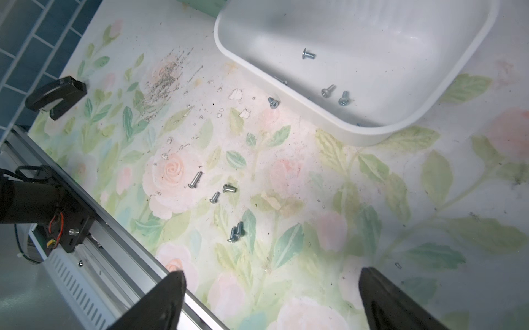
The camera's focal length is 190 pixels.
State whether the small screw at (307,54) appears left or right of the gripper.
right
how far forward must the claw go to be level with the small screw at (307,54)
(in cm)
approx. 23.2 cm
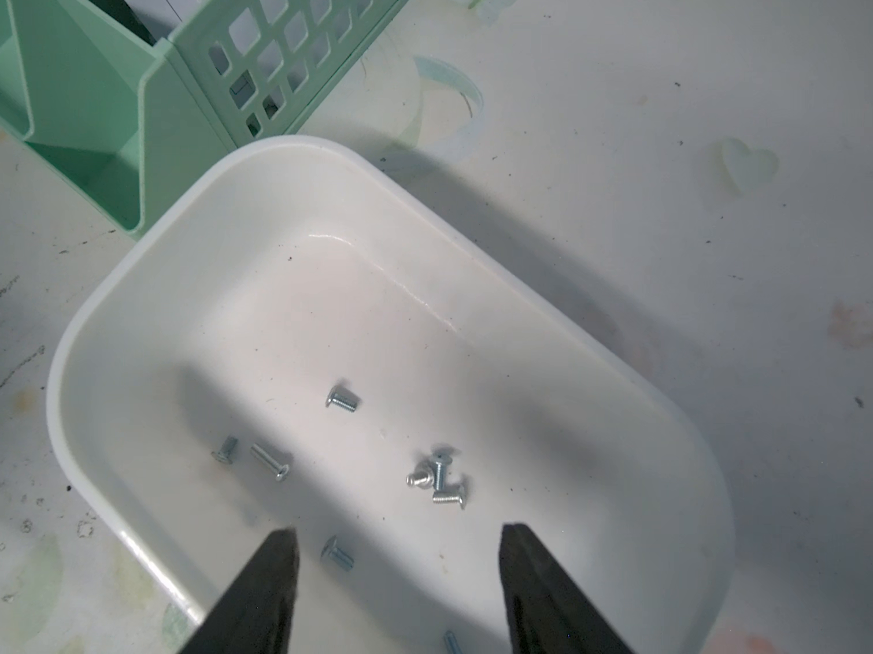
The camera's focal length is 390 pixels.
State whether the small screw at (331,551) appears left or right of the gripper.
left
how far forward must the claw go to be level with the small screw at (331,551)
(in cm)
approx. 6.6 cm
